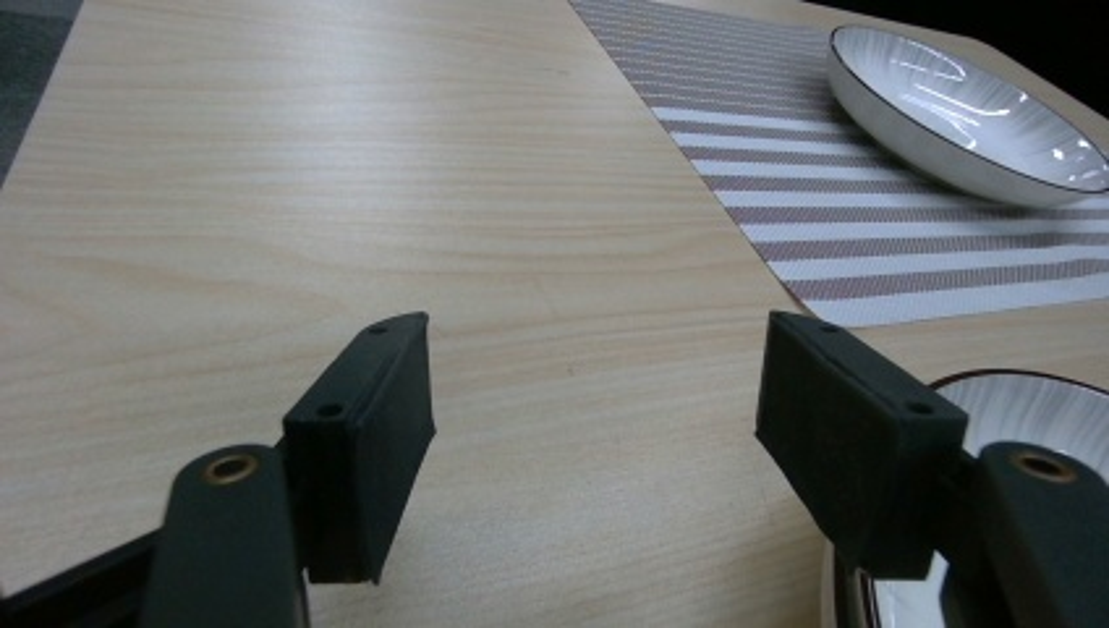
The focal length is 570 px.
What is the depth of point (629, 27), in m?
0.364
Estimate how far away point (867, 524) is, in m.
0.073
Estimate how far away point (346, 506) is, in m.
0.070
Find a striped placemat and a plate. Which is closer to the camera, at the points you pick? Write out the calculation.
Striped placemat: pixel (890, 249), depth ≈ 26.5 cm
Plate: pixel (953, 119), depth ≈ 40.4 cm
Depths: 26.5 < 40.4
Closer: striped placemat
